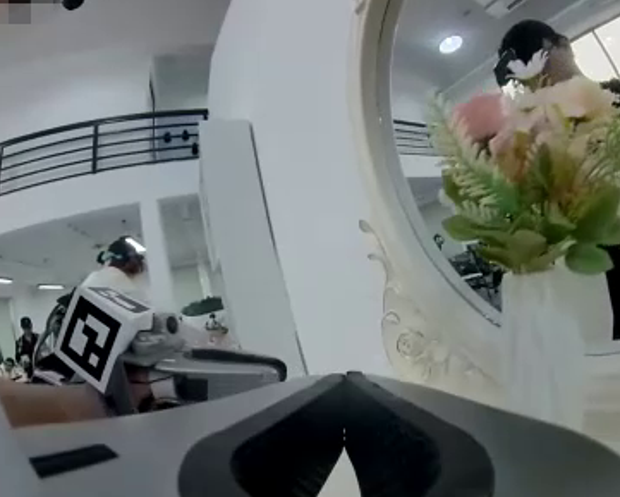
Judging by depth only, is point (x=414, y=54) nearer to the viewer than point (x=528, y=306)? Format: JSON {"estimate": false}
Is the pale vase at (x=543, y=336) nearer the camera than point (x=306, y=288), or is it the reverse? Format: JSON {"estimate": "pale vase at (x=543, y=336)"}
What is the distance between point (x=306, y=288) and the pale vase at (x=543, y=336), measured point to point? Report lengths in centimeters. Format: JSON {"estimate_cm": 77.3}
